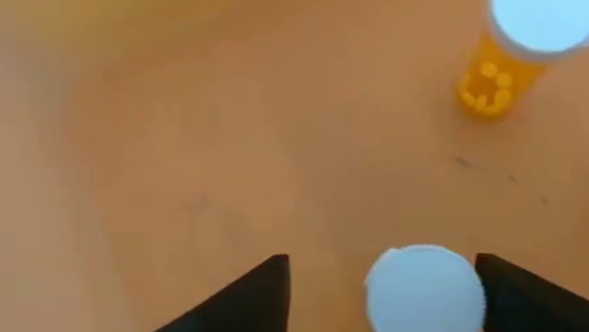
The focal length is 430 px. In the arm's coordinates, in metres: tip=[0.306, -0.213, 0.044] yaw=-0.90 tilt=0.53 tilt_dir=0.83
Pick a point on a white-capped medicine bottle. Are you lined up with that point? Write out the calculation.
White-capped medicine bottle: pixel (425, 304)
Going straight down, the gripper lands at: (380, 269)
Error right in the picture: about 0.009 m
Error up in the picture: about -0.007 m
Picture right, in the arm's axes = (cos(yaw), sin(yaw)) = (cos(-0.90), sin(-0.90)) = (0.622, -0.783)
Picture up, in the arm's axes = (-sin(yaw), cos(yaw)) = (0.783, 0.622)
Move = error right * picture right + error up * picture up = 0.009 * (0.622, -0.783) + (-0.007) * (0.783, 0.622) = (0.000, -0.011) m
Goal = tip + move = (0.306, -0.213) + (0.000, -0.011) = (0.306, -0.224) m
Length of the move = sqrt(0.000^2 + (-0.011)^2) = 0.011 m
Lined up (within 0.02 m)? 0.011 < 0.02, so yes
